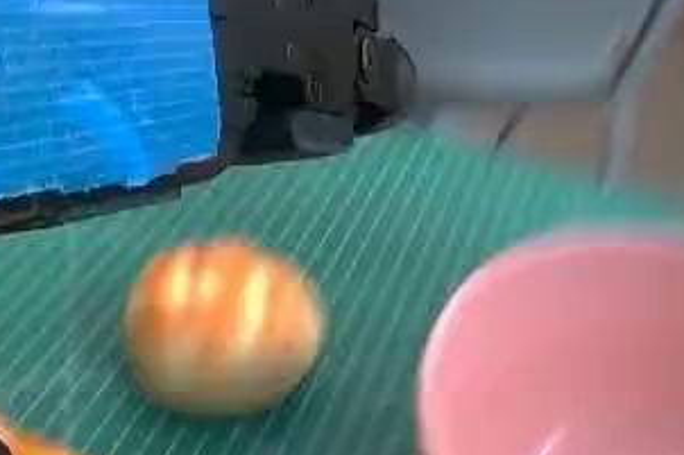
Please work out how wide the golden round bread roll located at x=223, y=313 is. Use mm. Reply in plain English. Somewhere near 78 mm.
From this vantage point, how far off is the golden round bread roll located at x=223, y=313? Use mm. Reply in plain English. Estimated at 329 mm.
